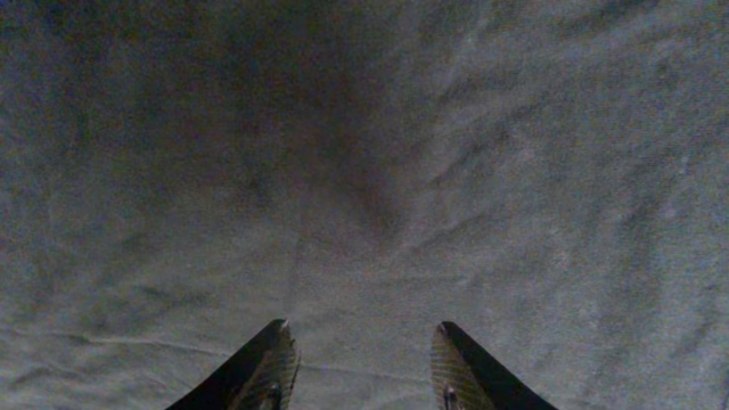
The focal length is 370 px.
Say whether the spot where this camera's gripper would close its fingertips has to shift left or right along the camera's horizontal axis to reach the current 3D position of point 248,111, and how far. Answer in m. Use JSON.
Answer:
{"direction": "left", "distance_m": 0.037}

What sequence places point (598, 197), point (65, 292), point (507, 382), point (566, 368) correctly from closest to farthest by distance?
point (507, 382), point (598, 197), point (566, 368), point (65, 292)

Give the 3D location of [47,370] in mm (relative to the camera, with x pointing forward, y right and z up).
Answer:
(209, -179, -95)

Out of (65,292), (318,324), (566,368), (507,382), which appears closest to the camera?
(507,382)

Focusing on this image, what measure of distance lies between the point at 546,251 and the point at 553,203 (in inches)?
0.61

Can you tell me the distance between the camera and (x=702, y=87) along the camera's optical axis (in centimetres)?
8.9

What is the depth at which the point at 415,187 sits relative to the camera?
0.116 metres

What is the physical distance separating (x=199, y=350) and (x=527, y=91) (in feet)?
0.553

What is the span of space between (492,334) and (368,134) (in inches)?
3.13

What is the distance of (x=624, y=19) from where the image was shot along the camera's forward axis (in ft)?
0.289

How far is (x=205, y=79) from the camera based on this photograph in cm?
12.2

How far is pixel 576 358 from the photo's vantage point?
0.121 m

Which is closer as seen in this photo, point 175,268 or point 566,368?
point 566,368

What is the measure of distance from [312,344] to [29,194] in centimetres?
14.3

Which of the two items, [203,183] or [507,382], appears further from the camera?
[203,183]

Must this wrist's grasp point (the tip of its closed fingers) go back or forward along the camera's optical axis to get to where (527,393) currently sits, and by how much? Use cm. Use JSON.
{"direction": "back", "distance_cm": 3.6}

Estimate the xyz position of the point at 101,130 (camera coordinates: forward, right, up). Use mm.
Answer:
(140, -99, 28)

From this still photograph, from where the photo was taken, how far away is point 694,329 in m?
0.108

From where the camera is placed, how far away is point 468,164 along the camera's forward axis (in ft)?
0.358

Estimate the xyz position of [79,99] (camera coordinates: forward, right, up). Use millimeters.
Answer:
(138, -107, 40)

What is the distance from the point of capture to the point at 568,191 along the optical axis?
4.11 inches

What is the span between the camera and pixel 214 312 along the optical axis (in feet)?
0.517

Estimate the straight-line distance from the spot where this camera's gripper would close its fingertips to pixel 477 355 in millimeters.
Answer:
33

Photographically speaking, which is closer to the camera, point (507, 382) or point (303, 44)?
point (507, 382)

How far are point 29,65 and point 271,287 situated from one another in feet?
0.410

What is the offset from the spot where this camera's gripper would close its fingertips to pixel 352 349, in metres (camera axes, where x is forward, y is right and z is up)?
(0.050, -0.003, -0.022)

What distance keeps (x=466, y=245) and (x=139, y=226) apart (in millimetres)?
130
